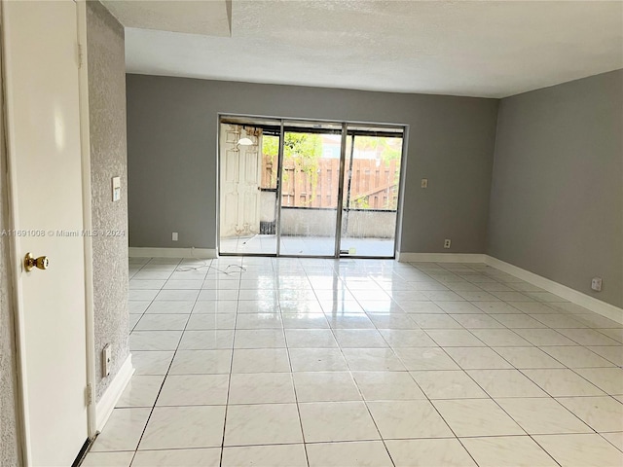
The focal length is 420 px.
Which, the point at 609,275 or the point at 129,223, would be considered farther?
the point at 129,223

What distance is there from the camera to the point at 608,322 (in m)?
3.82

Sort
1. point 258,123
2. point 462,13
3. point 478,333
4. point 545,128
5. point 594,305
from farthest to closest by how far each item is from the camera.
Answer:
point 258,123 → point 545,128 → point 594,305 → point 478,333 → point 462,13

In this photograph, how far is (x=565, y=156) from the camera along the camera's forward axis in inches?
180

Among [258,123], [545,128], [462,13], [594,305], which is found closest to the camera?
[462,13]

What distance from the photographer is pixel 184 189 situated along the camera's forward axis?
557 centimetres

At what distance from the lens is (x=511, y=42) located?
10.8 feet

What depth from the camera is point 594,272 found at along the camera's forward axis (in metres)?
4.14

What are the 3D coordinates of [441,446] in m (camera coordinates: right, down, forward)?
(0.63, 1.02, 2.01)

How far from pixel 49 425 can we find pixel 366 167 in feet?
17.0

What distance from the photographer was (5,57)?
119 centimetres

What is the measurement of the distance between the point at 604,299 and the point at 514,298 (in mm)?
792

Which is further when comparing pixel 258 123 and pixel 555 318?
pixel 258 123

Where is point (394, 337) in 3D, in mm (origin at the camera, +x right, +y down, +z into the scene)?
(658, 819, 3293)

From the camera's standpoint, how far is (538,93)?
5.00 m

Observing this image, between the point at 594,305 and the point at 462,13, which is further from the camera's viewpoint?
the point at 594,305

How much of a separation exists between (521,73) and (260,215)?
145 inches

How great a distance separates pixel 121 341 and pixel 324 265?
358 centimetres

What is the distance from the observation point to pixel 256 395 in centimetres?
238

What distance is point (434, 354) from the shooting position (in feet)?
9.84

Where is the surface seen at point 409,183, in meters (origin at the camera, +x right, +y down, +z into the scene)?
(1.39, -0.71, 5.91)

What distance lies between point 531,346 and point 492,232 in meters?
3.09

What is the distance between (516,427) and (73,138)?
2.51 m
